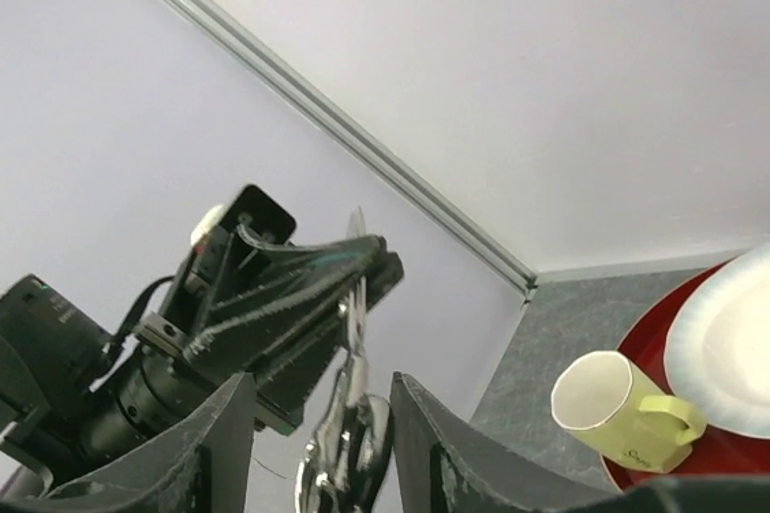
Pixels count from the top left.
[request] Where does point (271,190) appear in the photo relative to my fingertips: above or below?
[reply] above
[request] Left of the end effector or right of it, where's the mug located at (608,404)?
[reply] right
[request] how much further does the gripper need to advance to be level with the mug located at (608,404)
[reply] 15.5 cm
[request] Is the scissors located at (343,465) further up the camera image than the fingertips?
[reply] no
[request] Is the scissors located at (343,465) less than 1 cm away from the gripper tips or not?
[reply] no
